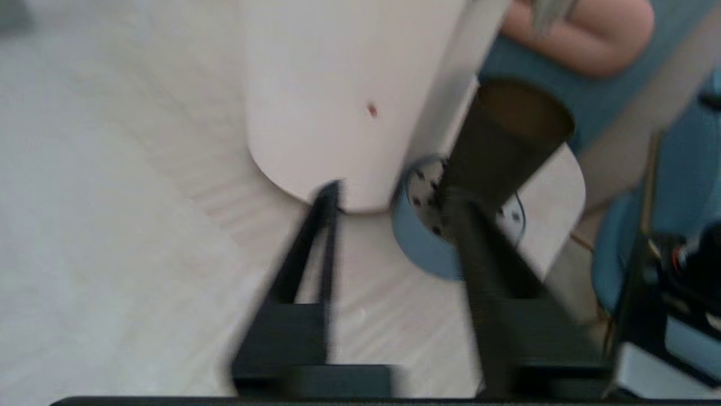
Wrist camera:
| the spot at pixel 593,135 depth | 1232 millimeters |
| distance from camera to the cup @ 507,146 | 256 millimeters |
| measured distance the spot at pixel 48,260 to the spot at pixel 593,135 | 1425 millimeters |
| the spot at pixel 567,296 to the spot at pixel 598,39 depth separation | 196 millimeters |
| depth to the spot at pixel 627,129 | 1167 millimeters |
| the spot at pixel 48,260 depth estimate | 299 millimeters |
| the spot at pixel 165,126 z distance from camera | 424 millimeters |
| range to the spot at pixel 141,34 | 528 millimeters |
